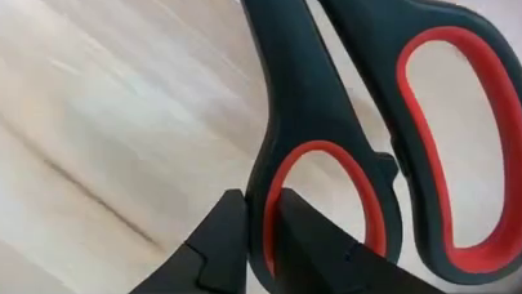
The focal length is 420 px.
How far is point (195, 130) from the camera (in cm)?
16.4
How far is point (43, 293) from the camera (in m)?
0.179
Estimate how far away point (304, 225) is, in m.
0.083
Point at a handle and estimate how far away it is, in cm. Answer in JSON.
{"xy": [386, 19], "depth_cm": 9.3}
